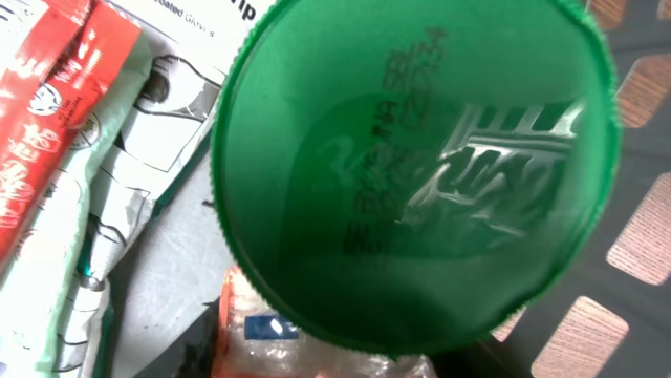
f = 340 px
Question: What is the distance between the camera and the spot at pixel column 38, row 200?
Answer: Close to 3.6 in.

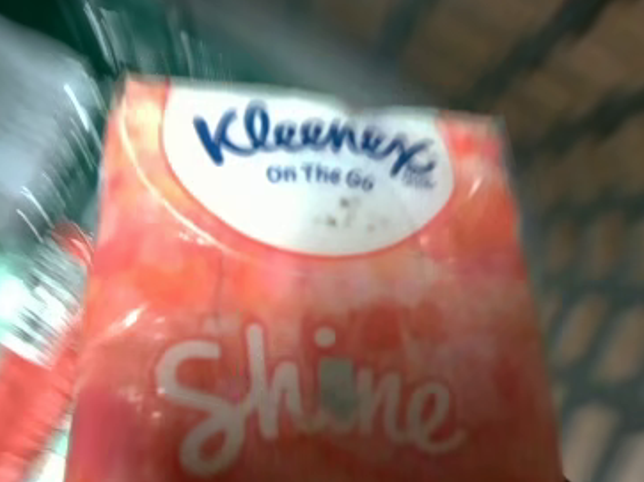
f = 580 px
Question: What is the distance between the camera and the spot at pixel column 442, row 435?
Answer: Close to 2.5 in.

